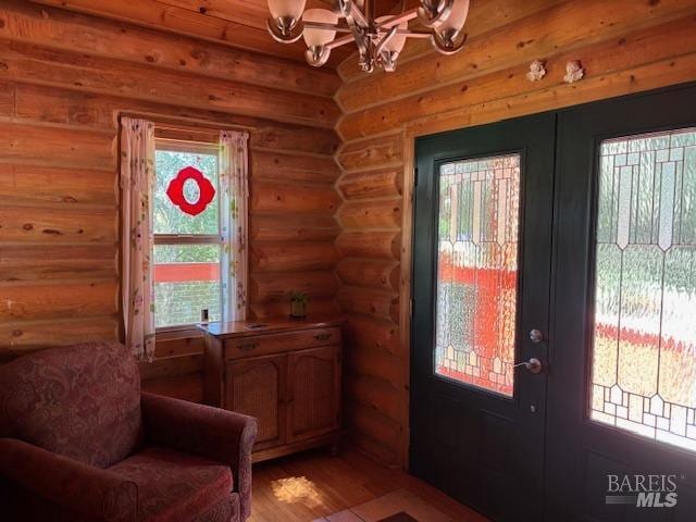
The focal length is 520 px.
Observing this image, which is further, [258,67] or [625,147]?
[258,67]

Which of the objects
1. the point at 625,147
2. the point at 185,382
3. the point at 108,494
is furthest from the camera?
the point at 185,382

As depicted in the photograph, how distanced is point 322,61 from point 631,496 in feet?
7.26

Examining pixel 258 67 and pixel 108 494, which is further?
pixel 258 67

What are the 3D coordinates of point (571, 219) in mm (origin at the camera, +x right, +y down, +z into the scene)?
(1035, -194, 2406)

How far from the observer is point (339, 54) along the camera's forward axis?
3.77 meters

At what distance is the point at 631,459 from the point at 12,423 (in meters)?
2.68

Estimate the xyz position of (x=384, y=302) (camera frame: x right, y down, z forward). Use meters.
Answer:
(0.25, 0.29, 3.57)

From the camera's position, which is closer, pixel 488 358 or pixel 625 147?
pixel 625 147

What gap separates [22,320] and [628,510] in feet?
10.3

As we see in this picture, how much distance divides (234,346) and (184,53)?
1856 millimetres

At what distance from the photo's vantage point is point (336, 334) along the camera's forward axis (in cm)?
362

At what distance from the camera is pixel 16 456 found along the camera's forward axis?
2.12 metres

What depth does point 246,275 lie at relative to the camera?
3.62 metres

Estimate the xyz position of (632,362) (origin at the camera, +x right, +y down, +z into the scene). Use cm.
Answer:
(122, 44, 222)

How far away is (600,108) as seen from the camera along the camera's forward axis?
2.29 meters

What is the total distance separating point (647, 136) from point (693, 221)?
1.30ft

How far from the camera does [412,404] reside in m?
3.35

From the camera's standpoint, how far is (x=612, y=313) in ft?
7.50

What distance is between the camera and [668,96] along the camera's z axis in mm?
2062

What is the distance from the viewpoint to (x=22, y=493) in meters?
2.16

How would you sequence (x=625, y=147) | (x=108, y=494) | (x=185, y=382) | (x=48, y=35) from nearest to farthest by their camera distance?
(x=108, y=494) → (x=625, y=147) → (x=48, y=35) → (x=185, y=382)

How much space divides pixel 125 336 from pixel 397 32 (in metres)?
2.39
